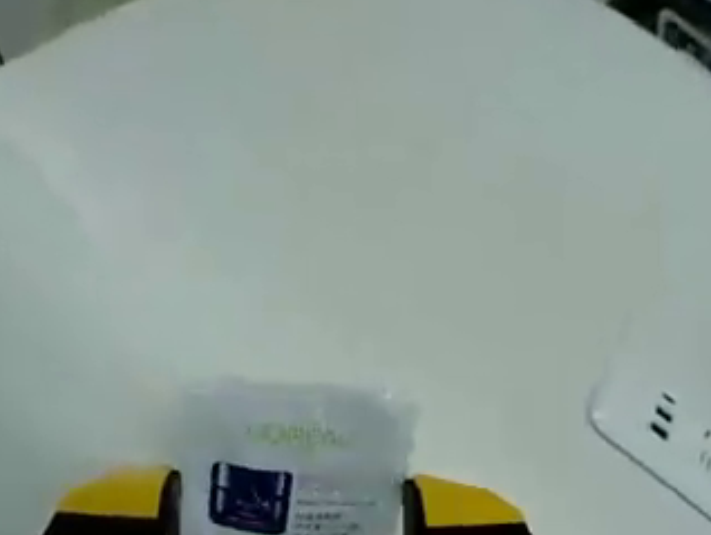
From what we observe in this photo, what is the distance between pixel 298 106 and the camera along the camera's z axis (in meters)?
0.270

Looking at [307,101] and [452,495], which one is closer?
[452,495]

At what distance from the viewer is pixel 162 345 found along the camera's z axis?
173 mm

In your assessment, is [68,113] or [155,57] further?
[155,57]

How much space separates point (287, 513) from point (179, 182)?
16.9 cm

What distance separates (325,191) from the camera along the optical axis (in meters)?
0.233

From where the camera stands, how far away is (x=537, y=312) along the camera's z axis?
21.3 centimetres

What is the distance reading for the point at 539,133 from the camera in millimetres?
297

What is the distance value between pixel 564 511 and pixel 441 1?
1.415 feet

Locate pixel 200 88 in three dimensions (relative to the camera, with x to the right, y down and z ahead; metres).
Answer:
(-0.094, -0.112, 0.269)

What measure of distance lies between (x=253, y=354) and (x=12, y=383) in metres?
0.102

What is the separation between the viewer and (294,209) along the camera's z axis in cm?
22.3

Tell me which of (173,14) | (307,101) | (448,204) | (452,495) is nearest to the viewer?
(452,495)

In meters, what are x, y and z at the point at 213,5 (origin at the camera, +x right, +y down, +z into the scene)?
(-0.111, -0.220, 0.340)

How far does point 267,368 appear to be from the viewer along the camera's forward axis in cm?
17.6

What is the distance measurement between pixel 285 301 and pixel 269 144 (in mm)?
97

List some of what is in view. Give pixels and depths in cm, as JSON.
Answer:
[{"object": "sachet", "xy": [294, 484], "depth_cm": 11.4}]

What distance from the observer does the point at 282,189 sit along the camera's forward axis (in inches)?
9.04
